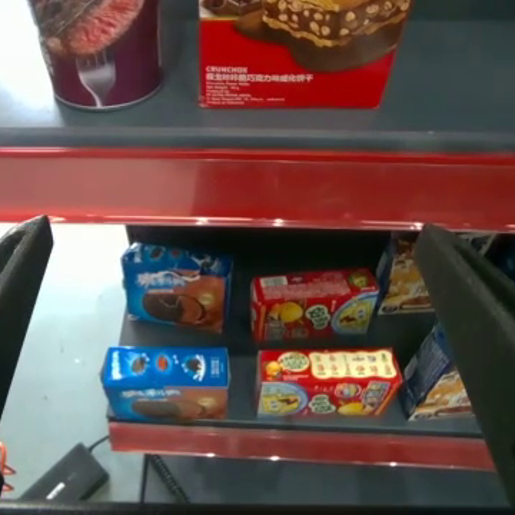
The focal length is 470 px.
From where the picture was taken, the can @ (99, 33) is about 227 mm away.
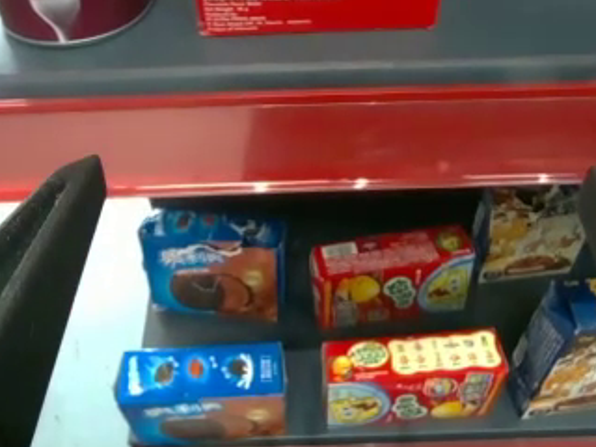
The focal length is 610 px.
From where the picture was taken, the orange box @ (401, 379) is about 495 mm away.
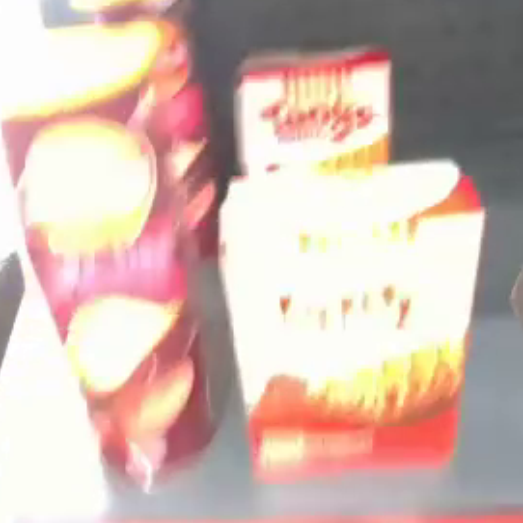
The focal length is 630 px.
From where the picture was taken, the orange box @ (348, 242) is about 237 mm away.
